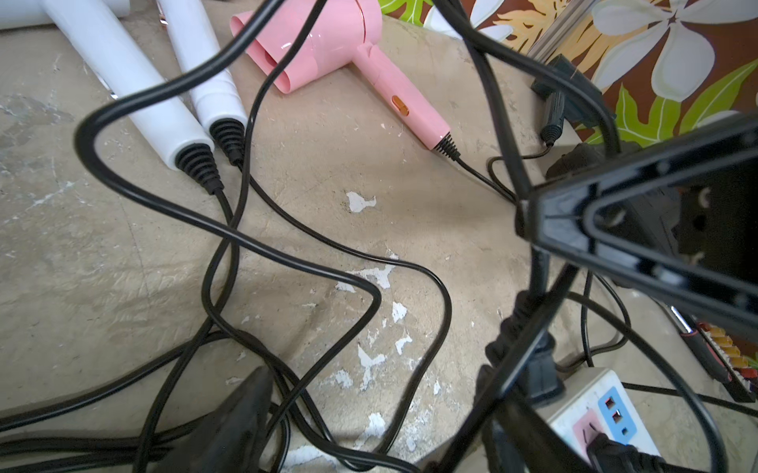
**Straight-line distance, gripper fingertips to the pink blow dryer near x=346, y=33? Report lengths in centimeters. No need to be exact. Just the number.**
30

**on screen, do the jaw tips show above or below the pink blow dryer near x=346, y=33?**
below

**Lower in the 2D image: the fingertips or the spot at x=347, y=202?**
the fingertips

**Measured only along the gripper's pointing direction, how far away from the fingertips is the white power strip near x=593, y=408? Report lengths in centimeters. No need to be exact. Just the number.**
7

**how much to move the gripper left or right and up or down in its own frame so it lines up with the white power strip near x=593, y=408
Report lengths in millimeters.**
178 right, then 130 down

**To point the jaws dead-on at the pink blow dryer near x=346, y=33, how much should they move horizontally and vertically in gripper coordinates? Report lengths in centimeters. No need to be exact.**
3 left, then 14 up

